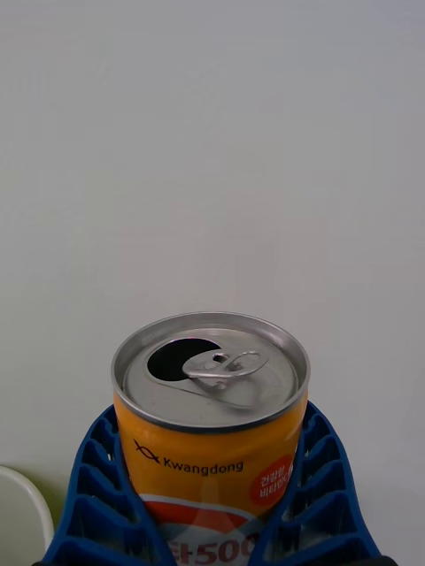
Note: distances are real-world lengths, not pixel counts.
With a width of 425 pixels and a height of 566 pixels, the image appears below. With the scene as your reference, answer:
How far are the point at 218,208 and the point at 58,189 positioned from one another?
0.290 ft

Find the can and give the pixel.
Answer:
(213,442)

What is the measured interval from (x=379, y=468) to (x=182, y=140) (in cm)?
25.5

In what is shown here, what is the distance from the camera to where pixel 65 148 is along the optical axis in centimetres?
18.3

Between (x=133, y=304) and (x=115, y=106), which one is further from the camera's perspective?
(x=133, y=304)

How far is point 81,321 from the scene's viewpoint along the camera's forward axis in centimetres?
21.8

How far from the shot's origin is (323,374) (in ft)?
0.719

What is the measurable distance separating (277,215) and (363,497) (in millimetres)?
226

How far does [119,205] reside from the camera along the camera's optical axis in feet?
0.628

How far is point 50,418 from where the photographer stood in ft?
0.828

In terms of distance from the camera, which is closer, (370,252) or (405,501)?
(370,252)

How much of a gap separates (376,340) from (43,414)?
23.3cm

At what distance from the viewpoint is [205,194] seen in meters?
0.186

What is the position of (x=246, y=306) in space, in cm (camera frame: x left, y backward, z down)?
(-2.2, -20.6, 1.2)

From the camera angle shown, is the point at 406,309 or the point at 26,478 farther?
the point at 26,478

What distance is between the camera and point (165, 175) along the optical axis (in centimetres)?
18.4

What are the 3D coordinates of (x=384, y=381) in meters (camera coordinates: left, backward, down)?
(-0.110, -0.217, 0.061)

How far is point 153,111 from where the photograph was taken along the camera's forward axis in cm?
17.5
